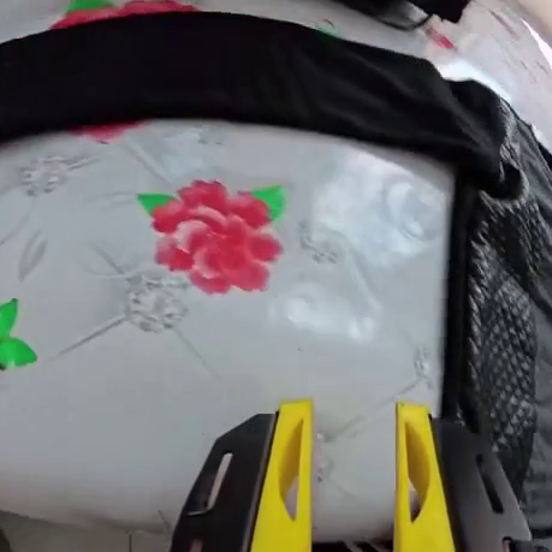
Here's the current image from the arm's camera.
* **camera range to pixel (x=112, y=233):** 0.22 meters
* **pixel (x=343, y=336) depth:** 0.24 meters
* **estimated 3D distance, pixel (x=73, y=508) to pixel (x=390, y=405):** 0.23 meters
